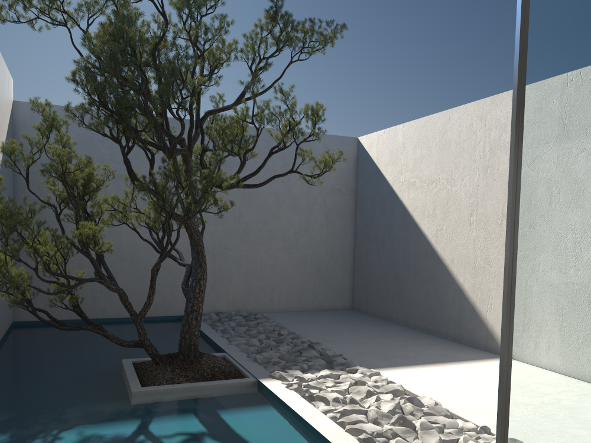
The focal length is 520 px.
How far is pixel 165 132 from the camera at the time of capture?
4.05m

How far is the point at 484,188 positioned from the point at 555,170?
3809 mm

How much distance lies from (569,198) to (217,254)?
19.3 ft

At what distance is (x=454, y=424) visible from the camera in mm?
3302

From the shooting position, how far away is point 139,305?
23.4 ft

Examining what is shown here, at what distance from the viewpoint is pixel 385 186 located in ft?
25.0

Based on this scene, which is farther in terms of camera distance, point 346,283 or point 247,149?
point 346,283

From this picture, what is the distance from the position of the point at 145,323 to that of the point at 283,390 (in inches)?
138

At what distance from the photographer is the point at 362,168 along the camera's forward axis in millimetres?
8245

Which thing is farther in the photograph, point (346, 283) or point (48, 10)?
point (346, 283)

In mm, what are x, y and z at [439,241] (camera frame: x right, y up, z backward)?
(1770, -252, -6420)

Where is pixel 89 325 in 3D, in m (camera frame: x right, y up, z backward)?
(-1.74, -0.88, -4.37)

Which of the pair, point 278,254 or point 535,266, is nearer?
point 535,266

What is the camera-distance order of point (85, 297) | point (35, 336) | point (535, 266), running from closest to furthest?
point (535, 266) → point (35, 336) → point (85, 297)

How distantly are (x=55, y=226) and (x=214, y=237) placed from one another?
209 cm

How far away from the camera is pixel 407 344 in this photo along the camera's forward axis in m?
5.80

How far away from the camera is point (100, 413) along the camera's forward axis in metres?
3.51

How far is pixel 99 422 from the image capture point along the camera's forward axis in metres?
3.35

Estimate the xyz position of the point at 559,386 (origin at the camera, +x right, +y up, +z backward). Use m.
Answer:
(1.09, -0.68, -2.11)

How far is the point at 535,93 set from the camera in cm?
205

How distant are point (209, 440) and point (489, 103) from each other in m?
4.56

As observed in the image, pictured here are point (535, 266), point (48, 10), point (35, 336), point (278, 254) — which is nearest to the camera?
point (535, 266)

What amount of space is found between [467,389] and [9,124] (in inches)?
227
